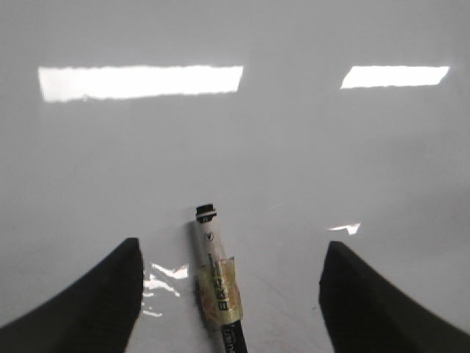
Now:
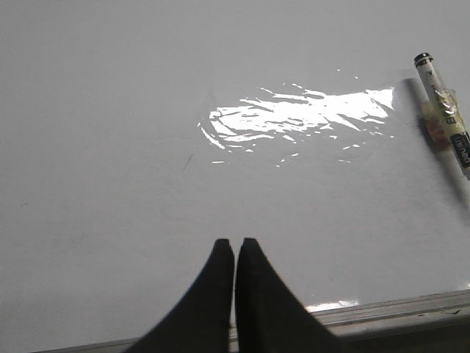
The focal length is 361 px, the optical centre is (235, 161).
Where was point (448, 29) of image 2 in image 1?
[246, 149]
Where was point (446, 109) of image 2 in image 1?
[220, 291]
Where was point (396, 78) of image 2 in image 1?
[178, 221]
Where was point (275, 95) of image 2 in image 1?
out of view
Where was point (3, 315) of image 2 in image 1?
out of view
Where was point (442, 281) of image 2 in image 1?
out of view
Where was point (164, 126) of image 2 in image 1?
out of view
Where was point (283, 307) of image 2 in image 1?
on the gripper
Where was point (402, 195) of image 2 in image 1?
out of view
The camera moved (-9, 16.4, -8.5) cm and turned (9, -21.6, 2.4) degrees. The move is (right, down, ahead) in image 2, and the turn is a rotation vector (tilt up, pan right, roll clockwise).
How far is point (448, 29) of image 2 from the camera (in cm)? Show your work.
In image 1: (246, 149)
Lens distortion: small
Corrected for the turn = (246, 149) rotated by (-9, 21.6, -2.4) degrees = (392, 205)
Parallax in y = 205 - 29 = 176 px
Pixels from centre = 205 - 161 = 44 px
Depth = (focal length · move down - pixels from centre · move ahead) / parallax = (361 · 16.4 - 44 · (-8.5)) / 176 = (5920.4 - (-374)) / 176 = 6294.4 / 176 = 35.8 cm
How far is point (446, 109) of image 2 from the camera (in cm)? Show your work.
In image 1: (220, 291)
Lens distortion: small
Corrected for the turn = (220, 291) rotated by (-9, 21.6, -2.4) degrees = (373, 369)
Parallax in y = 369 - 109 = 260 px
Pixels from centre = 369 - 161 = 208 px
Depth = (focal length · move down - pixels from centre · move ahead) / parallax = (361 · 16.4 - 208 · (-8.5)) / 260 = (5920.4 - (-1768)) / 260 = 7688.4 / 260 = 29.6 cm
